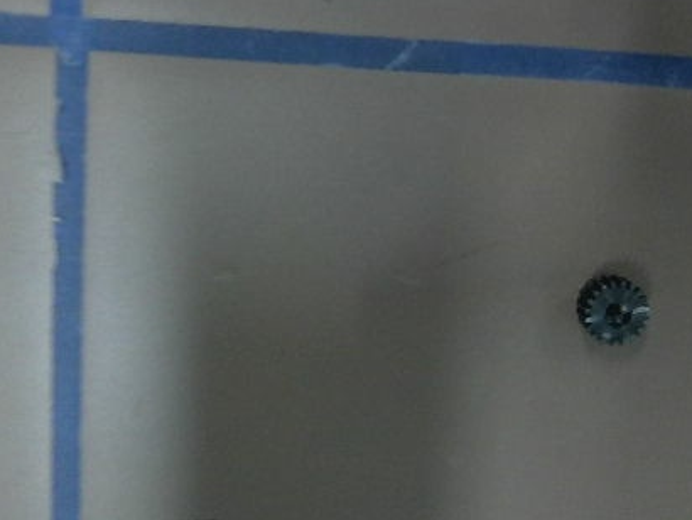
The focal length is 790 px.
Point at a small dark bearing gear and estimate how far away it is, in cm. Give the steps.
Location: (613, 306)
Edge pixels: (578, 309), (648, 309)
Span in the image = 648 - 578 = 70 px
Real span ≈ 2.4 cm
Depth = focal length * real span / span in the image = 790 * 2.4 / 70 = 27.1 cm
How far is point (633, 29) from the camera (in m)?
0.237
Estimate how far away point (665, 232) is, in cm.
25.3
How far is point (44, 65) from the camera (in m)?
0.232
